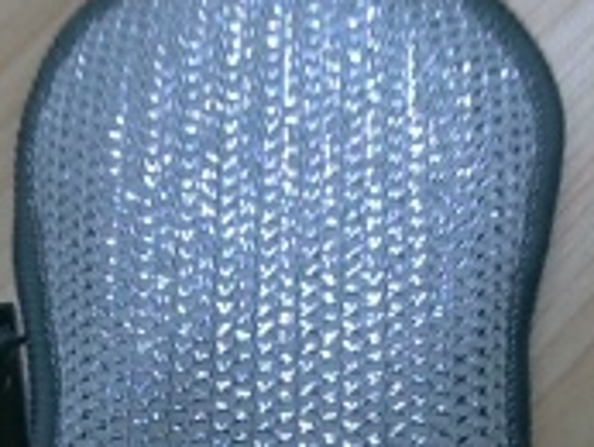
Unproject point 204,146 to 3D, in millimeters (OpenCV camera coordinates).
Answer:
(-17, -14, 138)

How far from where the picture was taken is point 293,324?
0.13 meters

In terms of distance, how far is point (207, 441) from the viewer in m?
0.12

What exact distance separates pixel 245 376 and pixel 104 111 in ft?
0.19

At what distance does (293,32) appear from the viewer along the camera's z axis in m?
0.14

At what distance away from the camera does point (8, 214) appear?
15.6cm

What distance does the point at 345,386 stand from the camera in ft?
0.41

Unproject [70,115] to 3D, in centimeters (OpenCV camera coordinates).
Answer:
(-4.3, -2.0, 14.4)

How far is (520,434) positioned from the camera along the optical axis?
0.407 ft

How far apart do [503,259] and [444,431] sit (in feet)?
0.10

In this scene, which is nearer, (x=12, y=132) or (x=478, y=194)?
(x=478, y=194)

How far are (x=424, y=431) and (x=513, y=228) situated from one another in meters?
0.04

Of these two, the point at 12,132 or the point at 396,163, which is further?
the point at 12,132

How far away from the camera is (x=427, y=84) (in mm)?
139

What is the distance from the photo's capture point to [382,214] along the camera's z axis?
0.437 feet

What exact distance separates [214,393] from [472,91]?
0.07m

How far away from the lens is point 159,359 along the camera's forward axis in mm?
130

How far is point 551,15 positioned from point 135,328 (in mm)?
104

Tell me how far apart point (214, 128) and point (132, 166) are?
0.66 inches

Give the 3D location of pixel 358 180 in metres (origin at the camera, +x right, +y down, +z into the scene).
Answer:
(0.011, -0.007, 0.135)
